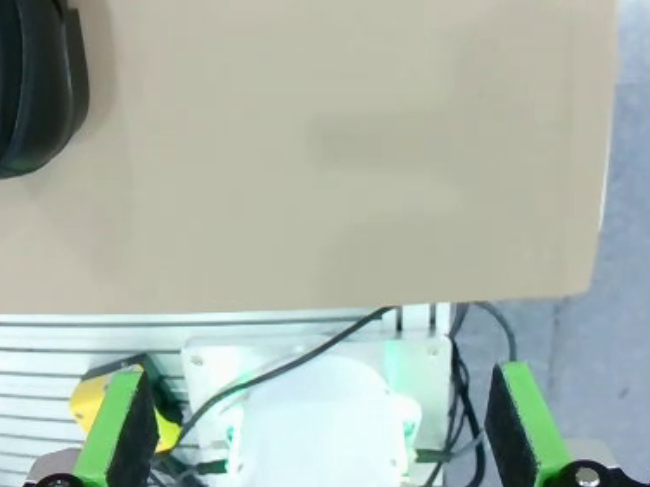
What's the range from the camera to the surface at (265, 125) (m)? 0.335 meters
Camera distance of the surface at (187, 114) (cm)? 33.3 centimeters
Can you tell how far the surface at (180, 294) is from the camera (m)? 0.383 meters
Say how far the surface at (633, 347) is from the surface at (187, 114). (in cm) 144.2 centimeters
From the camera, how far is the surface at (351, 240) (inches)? 14.4 inches
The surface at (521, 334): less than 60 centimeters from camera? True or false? false
